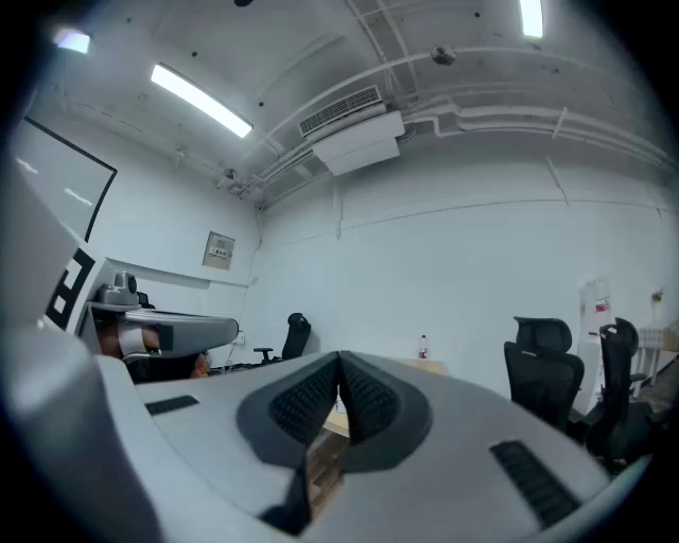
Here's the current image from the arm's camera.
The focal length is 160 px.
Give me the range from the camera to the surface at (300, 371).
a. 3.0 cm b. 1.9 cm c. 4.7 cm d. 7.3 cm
d.

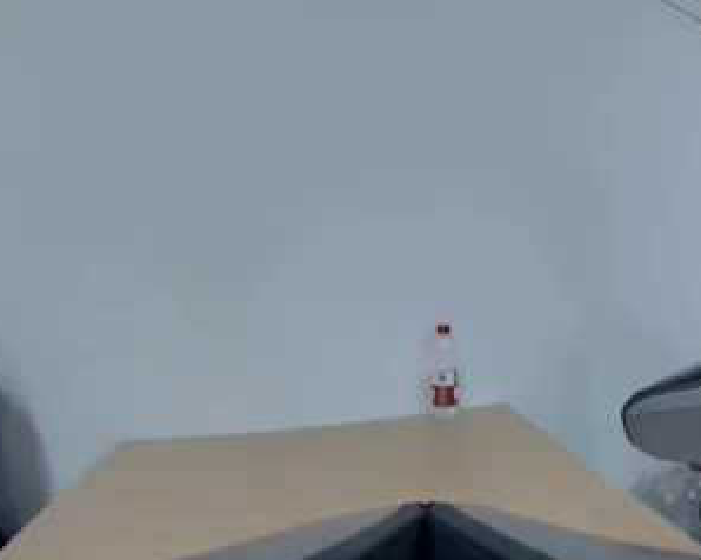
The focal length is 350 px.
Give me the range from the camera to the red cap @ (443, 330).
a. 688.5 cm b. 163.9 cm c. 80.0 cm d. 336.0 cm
c.

